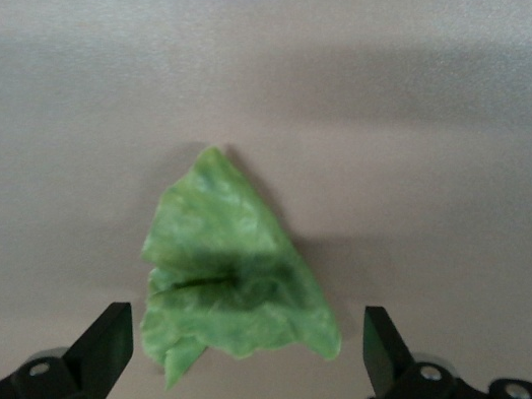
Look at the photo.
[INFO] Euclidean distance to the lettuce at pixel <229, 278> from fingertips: 2.6cm
